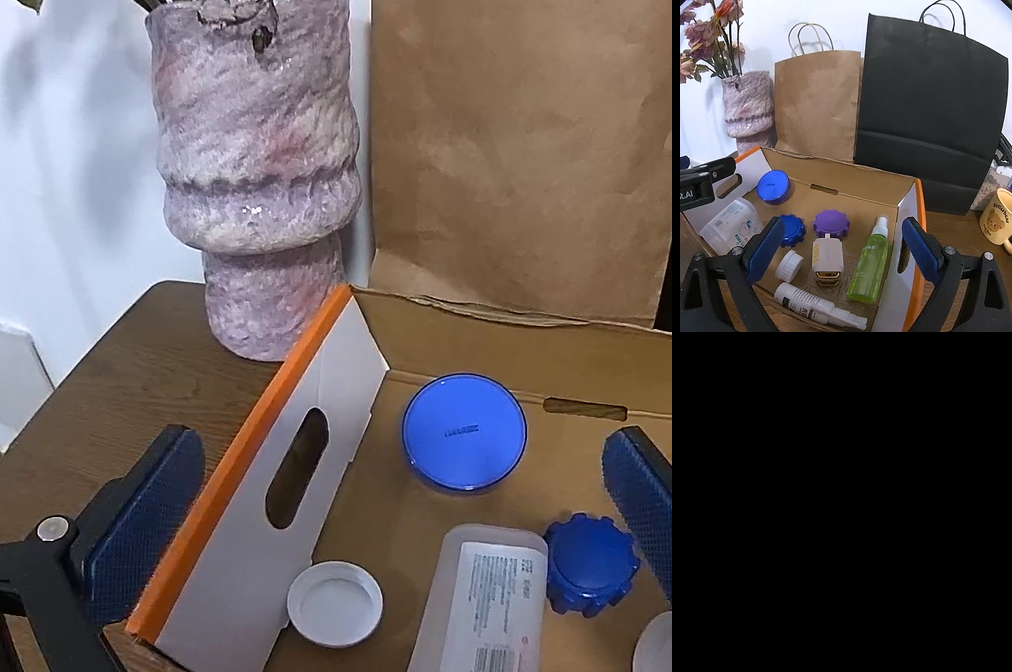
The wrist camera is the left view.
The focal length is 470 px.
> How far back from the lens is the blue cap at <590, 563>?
The depth is 17.4 cm.
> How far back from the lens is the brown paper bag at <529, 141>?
The depth is 23.7 cm.
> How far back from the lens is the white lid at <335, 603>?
The depth is 18.2 cm.
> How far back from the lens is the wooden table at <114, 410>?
The depth is 30.0 cm.
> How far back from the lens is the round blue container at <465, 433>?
The depth is 23.2 cm.
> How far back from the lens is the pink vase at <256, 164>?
The depth is 23.1 cm.
